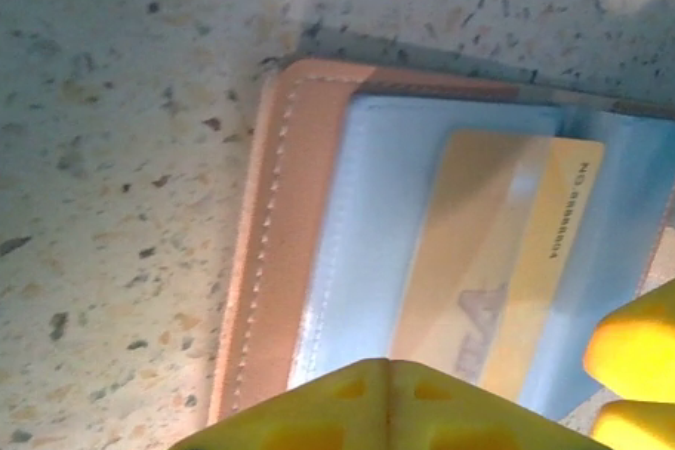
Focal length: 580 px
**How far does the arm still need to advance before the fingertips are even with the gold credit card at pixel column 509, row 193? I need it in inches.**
1.9 inches.

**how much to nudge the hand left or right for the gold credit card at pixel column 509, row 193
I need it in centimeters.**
2.7 centimeters right.

